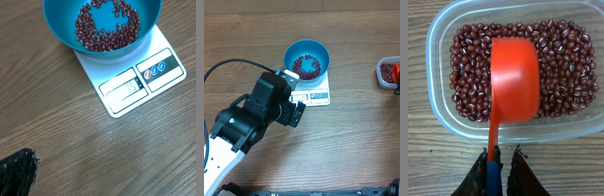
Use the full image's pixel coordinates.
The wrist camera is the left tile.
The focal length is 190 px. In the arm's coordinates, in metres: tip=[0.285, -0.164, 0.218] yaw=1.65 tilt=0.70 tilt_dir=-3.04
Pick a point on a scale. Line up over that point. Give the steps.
Scale: at (114, 107)
Where the gripper would land: (126, 145)
Offset right in the picture ~ -0.020 m
Offset up in the picture ~ 0.063 m
Picture right, in the arm's axes = (cos(yaw), sin(yaw)) = (cos(1.65), sin(1.65)) = (-0.079, 0.997)
Picture up, in the arm's axes = (-sin(yaw), cos(yaw)) = (-0.997, -0.079)
Move = offset right * picture right + offset up * picture up = -0.020 * (-0.079, 0.997) + 0.063 * (-0.997, -0.079) = (-0.061, -0.025) m
New position = tip + move = (0.285, -0.164) + (-0.061, -0.025) = (0.224, -0.189) m
Length of the move = sqrt((-0.061)**2 + (-0.025)**2) = 0.066 m
Lined up to begin with (within 0.02 m)? 0.066 >= 0.02, so no
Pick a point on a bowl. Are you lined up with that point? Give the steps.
Bowl: at (57, 8)
Where the gripper would land: (126, 145)
Offset right in the picture ~ -0.108 m
Offset up in the picture ~ 0.205 m
Picture right, in the arm's axes = (cos(yaw), sin(yaw)) = (cos(1.65), sin(1.65)) = (-0.079, 0.997)
Picture up, in the arm's axes = (-sin(yaw), cos(yaw)) = (-0.997, -0.079)
Move = offset right * picture right + offset up * picture up = -0.108 * (-0.079, 0.997) + 0.205 * (-0.997, -0.079) = (-0.196, -0.124) m
New position = tip + move = (0.285, -0.164) + (-0.196, -0.124) = (0.089, -0.288) m
Length of the move = sqrt((-0.196)**2 + (-0.124)**2) = 0.232 m
Lined up (within 0.02 m)? 0.232 >= 0.02, so no
